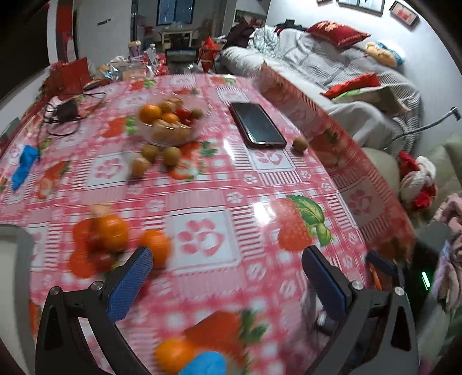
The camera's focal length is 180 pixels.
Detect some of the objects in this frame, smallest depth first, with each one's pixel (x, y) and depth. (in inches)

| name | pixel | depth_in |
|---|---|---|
| blue plastic piece | [333, 301] | 2.4 |
| blue plastic piece | [120, 301] | 2.5 |
| orange fruit | [113, 231] | 5.6 |
| orange fruit | [159, 244] | 5.6 |
| brown round fruit | [150, 152] | 8.6 |
| brown round fruit | [172, 155] | 8.7 |
| clear plastic fruit bowl | [172, 136] | 9.2 |
| orange fruit | [149, 113] | 9.2 |
| orange fruit | [170, 118] | 9.7 |
| brown round fruit | [196, 113] | 10.4 |
| brown round fruit | [300, 144] | 11.1 |
| black smartphone | [257, 130] | 11.8 |

